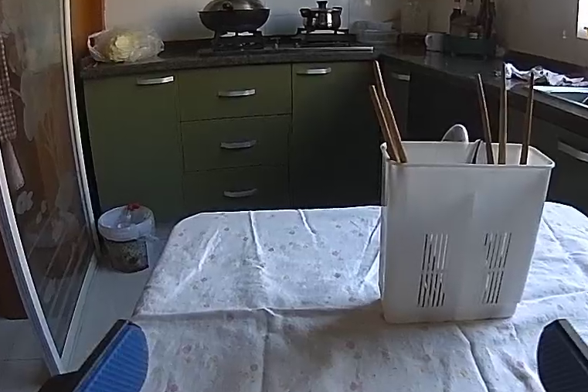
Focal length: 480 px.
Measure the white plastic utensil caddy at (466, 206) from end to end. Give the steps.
Actual size ≈ 16.3 cm
Endpoints: (464, 320), (468, 143)
Size in the image = √((468 − 464)² + (320 − 143)²) = 177 px
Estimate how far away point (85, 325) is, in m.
1.433
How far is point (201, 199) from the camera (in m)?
2.007
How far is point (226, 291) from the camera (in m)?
0.469
